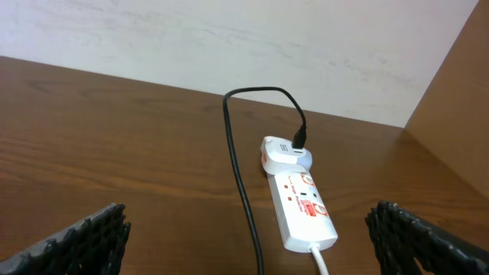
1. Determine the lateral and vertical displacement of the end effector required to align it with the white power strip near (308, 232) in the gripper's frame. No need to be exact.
Right: 7cm and down: 15cm.
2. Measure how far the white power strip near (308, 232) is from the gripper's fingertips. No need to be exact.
22cm.
